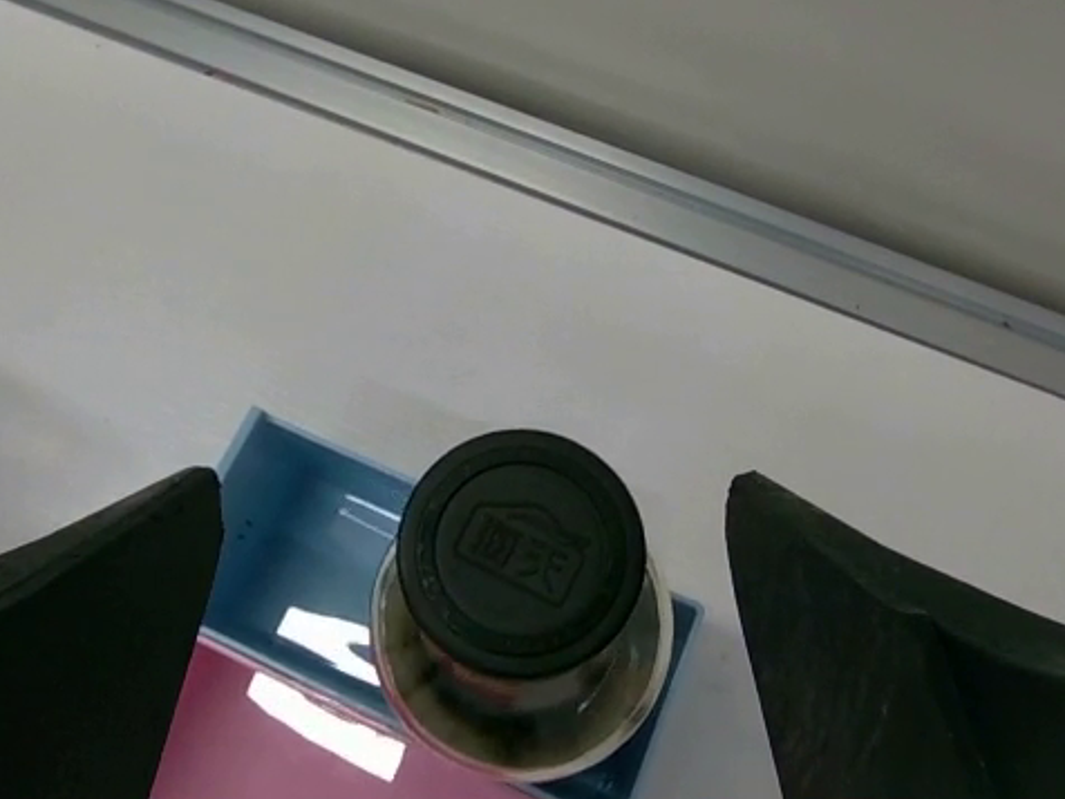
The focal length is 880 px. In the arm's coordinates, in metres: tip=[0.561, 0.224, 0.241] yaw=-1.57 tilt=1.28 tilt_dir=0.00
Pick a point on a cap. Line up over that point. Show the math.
Cap: pixel (520, 551)
Spot straight below the gripper: (496, 643)
Offset right in the image ≈ 0.009 m
Offset up in the image ≈ -0.018 m, after correcting for the viewing angle (in raw pixels, the point is above the landing spot)
Image right, in the arm's axes = (cos(yaw), sin(yaw)) = (cos(-1.57), sin(-1.57)) = (0.001, -1.000)
Image up, in the arm's axes = (-sin(yaw), cos(yaw)) = (1.000, 0.001)
Move = offset right · image right + offset up · image up = 0.009 · (0.001, -1.000) + (-0.018) · (1.000, 0.001) = (-0.018, -0.009) m
Target = tip + move = (0.561, 0.224) + (-0.018, -0.009) = (0.543, 0.215) m
Length of the move = √((-0.018)² + (-0.009)²) = 0.02012 m
Lined up before the move (within 0.02 m)? 0.02012 ≥ 0.02, so no
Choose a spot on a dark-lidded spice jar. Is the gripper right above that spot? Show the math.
Dark-lidded spice jar: pixel (520, 596)
Spot straight below the gripper: (496, 643)
Offset right in the image ≈ 0.009 m
Offset up in the image ≈ -0.023 m, after correcting for the viewing angle (in raw pixels, the point is above the landing spot)
Image right, in the arm's axes = (cos(yaw), sin(yaw)) = (cos(-1.57), sin(-1.57)) = (0.001, -1.000)
Image up, in the arm's axes = (-sin(yaw), cos(yaw)) = (1.000, 0.001)
Move = offset right · image right + offset up · image up = 0.009 · (0.001, -1.000) + (-0.023) · (1.000, 0.001) = (-0.023, -0.009) m
Target = tip + move = (0.561, 0.224) + (-0.023, -0.009) = (0.538, 0.215) m
Length of the move = √((-0.023)² + (-0.009)²) = 0.025 m
Lined up (within 0.02 m)? 0.025 ≥ 0.02, so no
